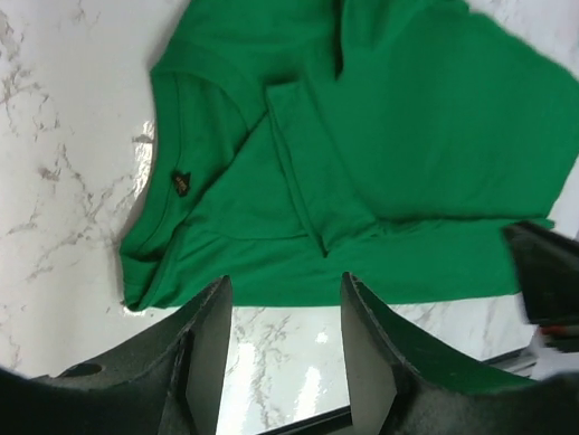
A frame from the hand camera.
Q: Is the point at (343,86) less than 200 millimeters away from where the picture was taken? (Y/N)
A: N
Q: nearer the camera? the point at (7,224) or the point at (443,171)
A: point at (7,224)
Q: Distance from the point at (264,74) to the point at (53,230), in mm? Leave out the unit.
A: 181
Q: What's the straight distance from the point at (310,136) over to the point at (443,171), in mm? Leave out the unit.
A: 195
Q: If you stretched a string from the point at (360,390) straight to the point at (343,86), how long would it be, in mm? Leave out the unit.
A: 300
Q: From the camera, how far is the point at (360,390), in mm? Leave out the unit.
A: 106
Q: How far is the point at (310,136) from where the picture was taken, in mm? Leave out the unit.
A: 361
